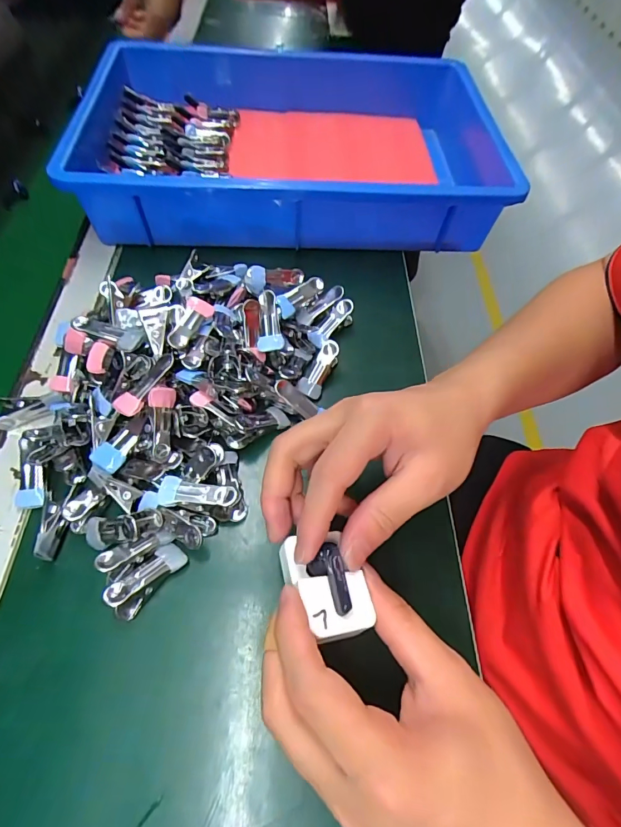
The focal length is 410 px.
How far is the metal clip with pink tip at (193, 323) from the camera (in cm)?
32.6
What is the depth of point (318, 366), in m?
0.345
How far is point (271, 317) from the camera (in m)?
0.340
